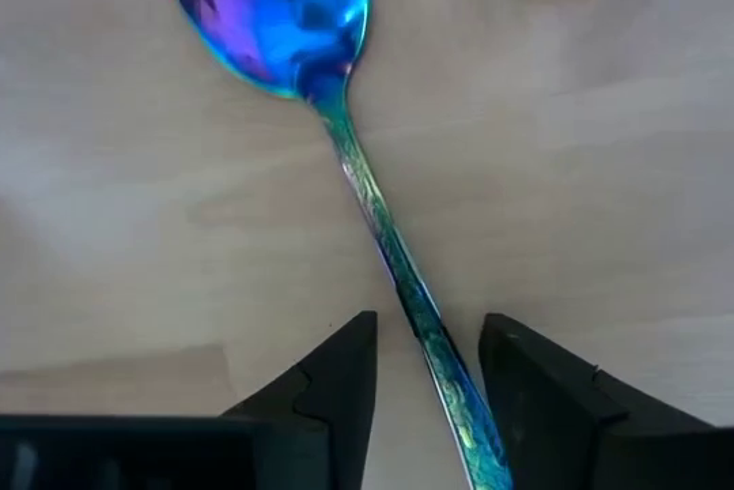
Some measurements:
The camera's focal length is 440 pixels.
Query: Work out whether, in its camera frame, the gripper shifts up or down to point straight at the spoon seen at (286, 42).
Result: Up
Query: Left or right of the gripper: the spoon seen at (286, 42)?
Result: Left
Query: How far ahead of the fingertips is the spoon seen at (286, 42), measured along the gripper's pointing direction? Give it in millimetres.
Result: 12 mm
